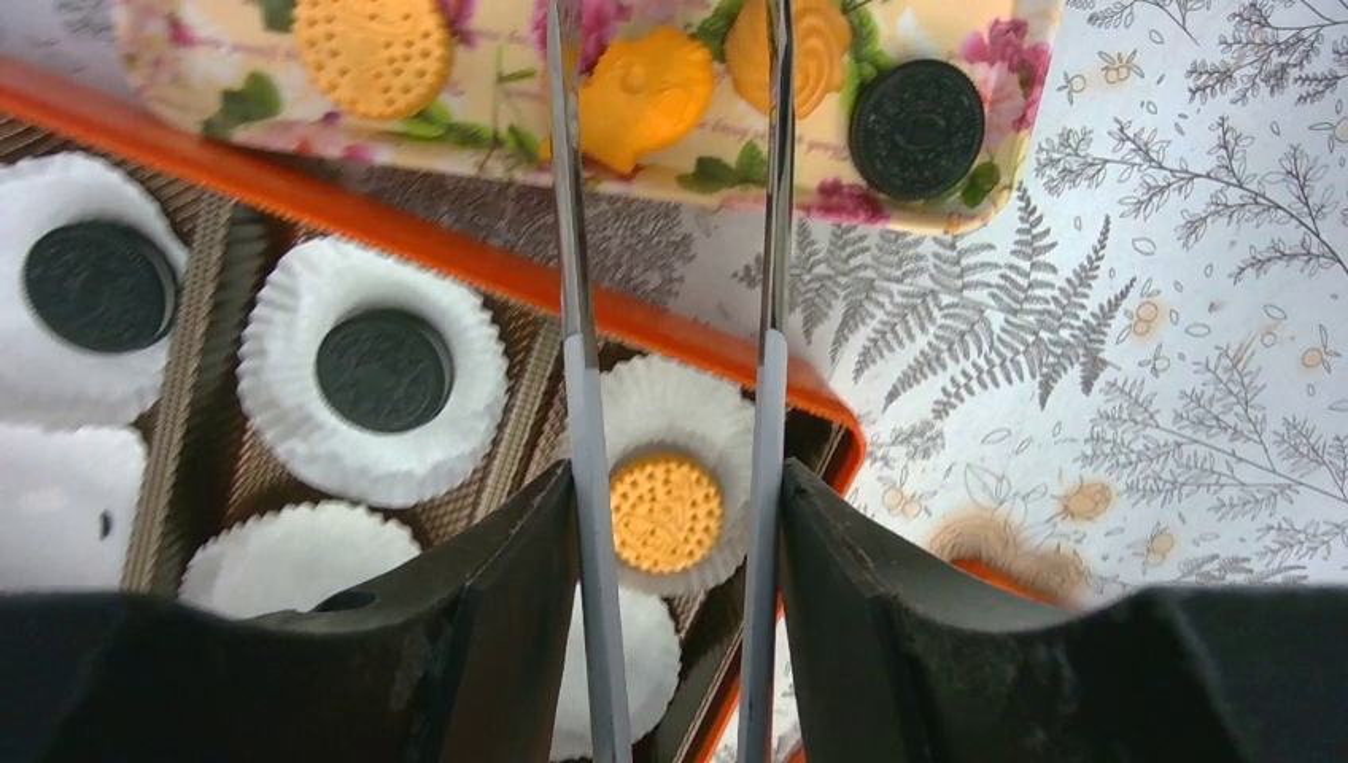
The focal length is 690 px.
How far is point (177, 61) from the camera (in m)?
0.22
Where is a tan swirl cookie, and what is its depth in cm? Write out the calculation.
Location: (377, 43)
Edges: (302, 59), (452, 59)
Span in the image = 452 - 302 = 150 px
Real span: about 4.7 cm
Distance from the camera = focal length * real span / span in the image = 690 * 4.7 / 150 = 21.6 cm
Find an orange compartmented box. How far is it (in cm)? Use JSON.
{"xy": [216, 480], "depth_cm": 25.1}
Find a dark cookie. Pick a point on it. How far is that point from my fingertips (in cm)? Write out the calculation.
Where the fingertips would meet: at (676, 474), depth: about 14.9 cm
Dark cookie: at (380, 364), depth: about 24.5 cm
Ahead = object depth - fingertip depth = 24.5 - 14.9 = 9.6 cm
Right of the fingertips: about -10.6 cm
Down from the fingertips: about -2.7 cm
Distance = sqrt(ahead^2 + right^2 + down^2) = sqrt(9.6^2 + (-10.6)^2 + (-2.7)^2) = 14.6 cm
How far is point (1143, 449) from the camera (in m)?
0.29
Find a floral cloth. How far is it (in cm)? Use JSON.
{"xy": [1083, 356], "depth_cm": 27.8}
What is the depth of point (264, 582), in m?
0.27
